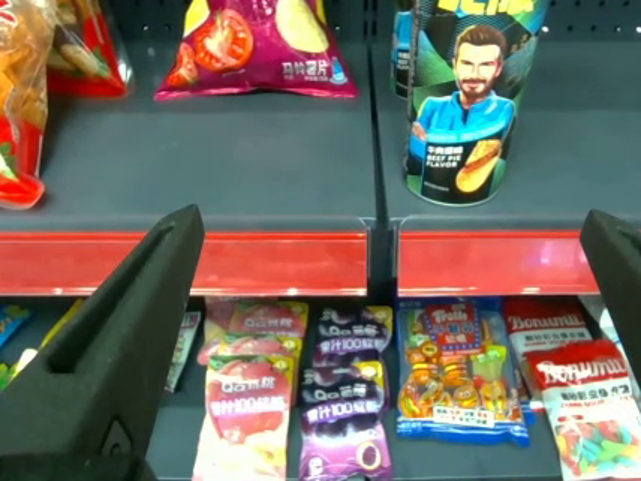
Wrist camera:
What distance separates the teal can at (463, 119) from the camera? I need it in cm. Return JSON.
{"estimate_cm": 25.9}
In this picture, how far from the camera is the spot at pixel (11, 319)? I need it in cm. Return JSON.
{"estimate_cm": 83.9}
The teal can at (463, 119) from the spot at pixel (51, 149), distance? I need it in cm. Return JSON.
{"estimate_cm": 29.2}
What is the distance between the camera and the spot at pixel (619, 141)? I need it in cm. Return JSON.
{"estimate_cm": 34.7}
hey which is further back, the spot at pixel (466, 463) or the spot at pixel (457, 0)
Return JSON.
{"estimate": "spot at pixel (466, 463)"}
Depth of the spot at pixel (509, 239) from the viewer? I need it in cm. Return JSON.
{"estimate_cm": 27.8}
